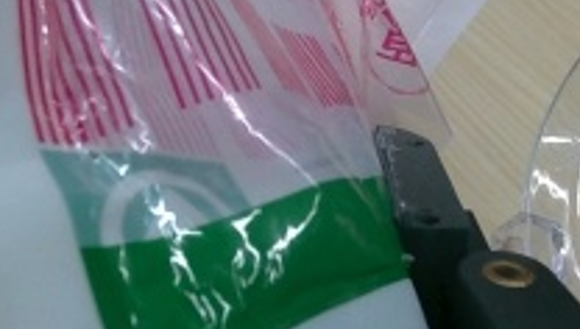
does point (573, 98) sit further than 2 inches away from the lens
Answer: yep
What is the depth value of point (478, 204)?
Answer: 10.9 inches
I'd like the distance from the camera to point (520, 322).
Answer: 2.6 inches
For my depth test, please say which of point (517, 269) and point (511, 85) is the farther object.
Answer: point (511, 85)
